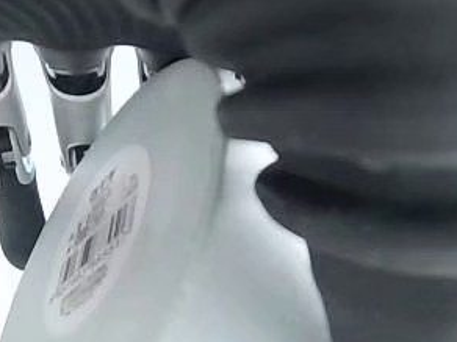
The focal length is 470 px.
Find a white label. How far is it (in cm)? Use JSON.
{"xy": [102, 233], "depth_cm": 10.5}
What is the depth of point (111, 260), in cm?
9.7
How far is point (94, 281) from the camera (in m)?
0.10
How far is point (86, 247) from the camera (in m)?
0.11
